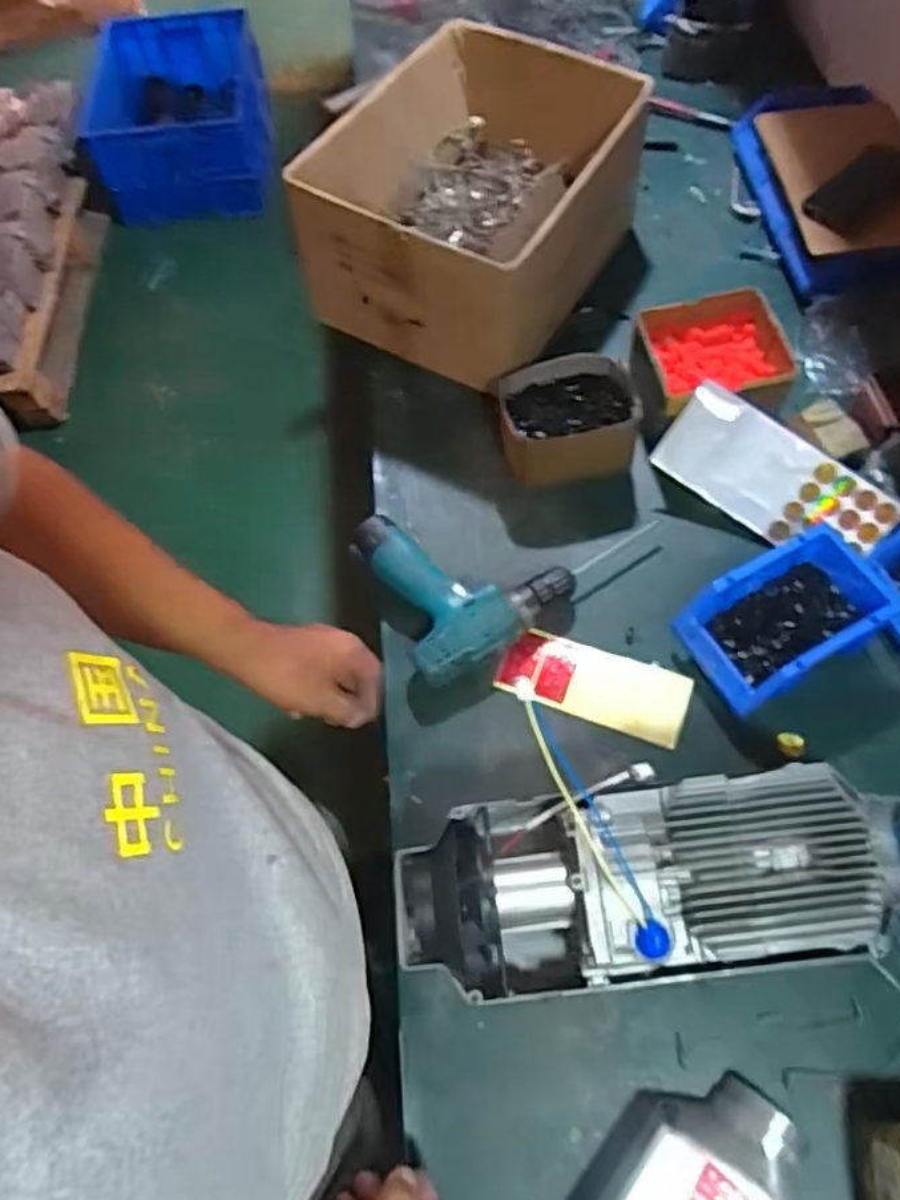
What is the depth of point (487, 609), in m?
0.822
